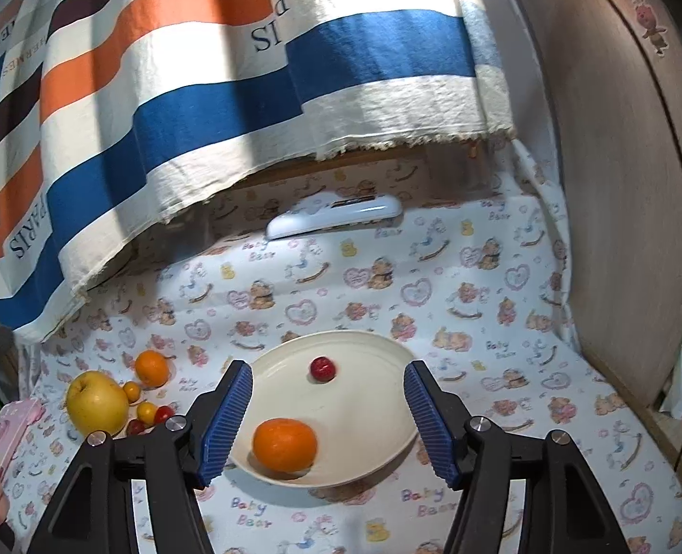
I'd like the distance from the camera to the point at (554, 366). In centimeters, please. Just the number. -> 25.5
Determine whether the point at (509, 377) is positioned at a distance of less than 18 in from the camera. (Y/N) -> Y
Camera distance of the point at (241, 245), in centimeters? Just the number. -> 31.4
